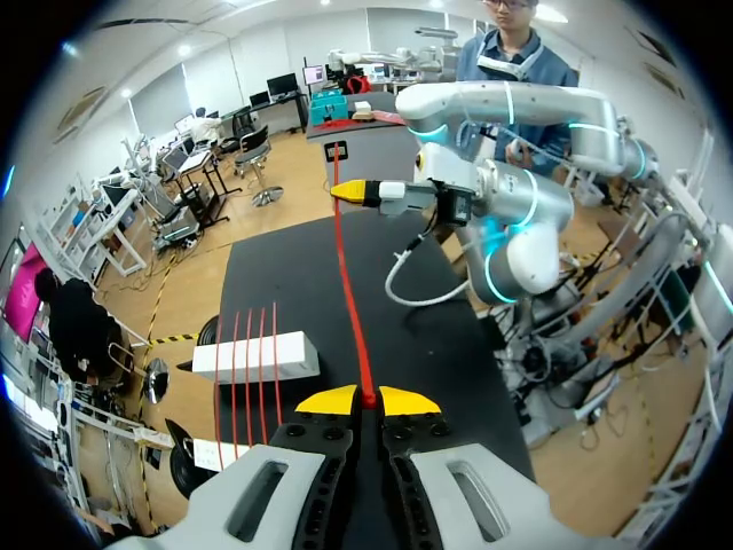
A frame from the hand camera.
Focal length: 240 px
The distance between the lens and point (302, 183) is 250.4 cm.
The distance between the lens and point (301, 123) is 364.7 cm.
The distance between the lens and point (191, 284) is 174.1 cm.
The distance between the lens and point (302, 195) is 236.6 cm.
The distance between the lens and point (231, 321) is 59.7 cm.
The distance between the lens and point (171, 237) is 195.3 cm.
